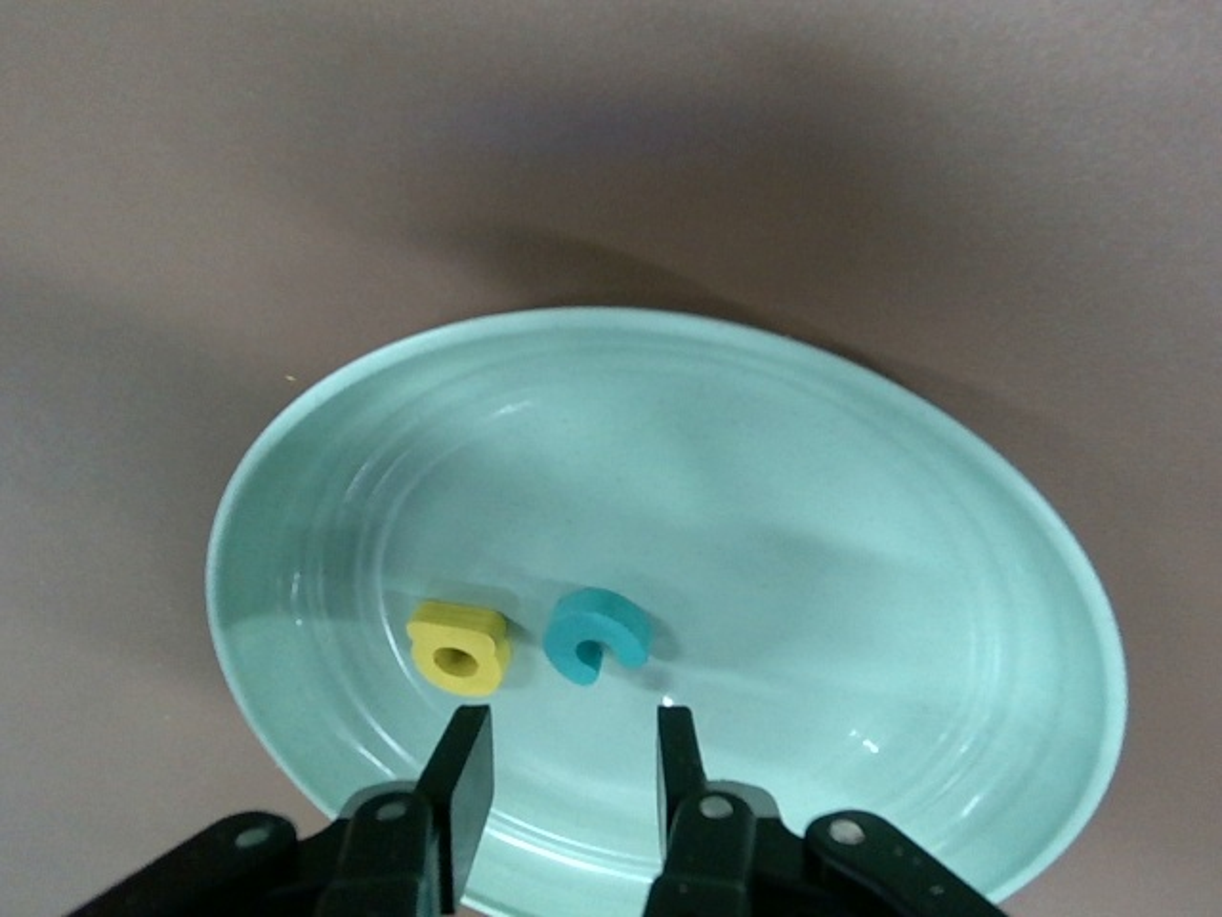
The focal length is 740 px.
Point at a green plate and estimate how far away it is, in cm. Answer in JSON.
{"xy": [802, 518], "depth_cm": 15.5}
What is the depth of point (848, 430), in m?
0.141
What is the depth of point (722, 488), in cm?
15.5
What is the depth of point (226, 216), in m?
0.145
